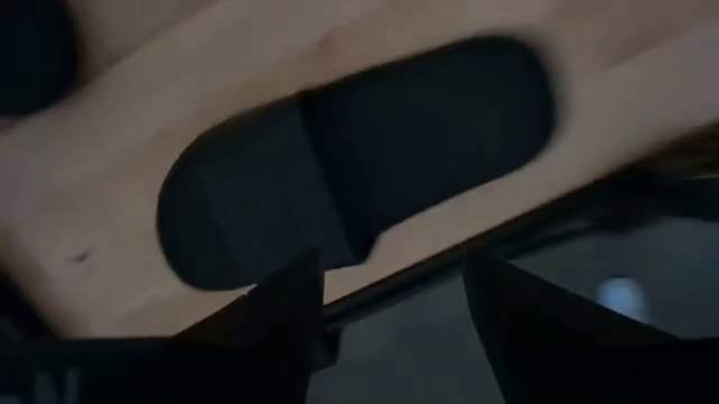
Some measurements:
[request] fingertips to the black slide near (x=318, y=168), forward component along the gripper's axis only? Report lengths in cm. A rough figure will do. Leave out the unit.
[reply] 8
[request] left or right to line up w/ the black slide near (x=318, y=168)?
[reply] left
